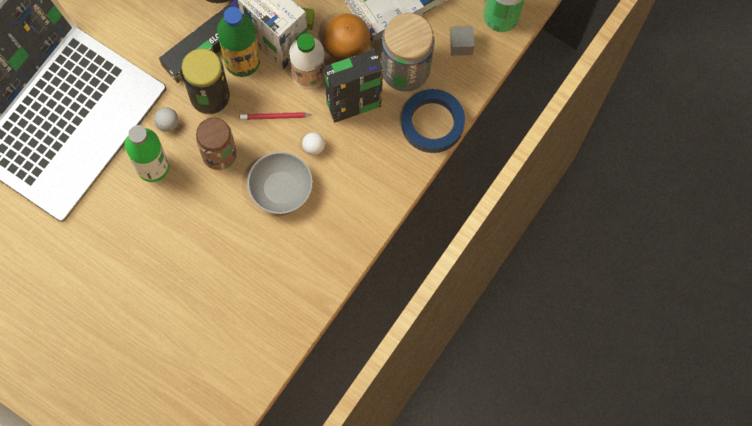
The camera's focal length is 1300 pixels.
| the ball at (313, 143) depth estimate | 7 feet |
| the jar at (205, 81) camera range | 7 feet |
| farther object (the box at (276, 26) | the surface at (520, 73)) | the surface at (520, 73) |
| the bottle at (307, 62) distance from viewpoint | 7 feet |
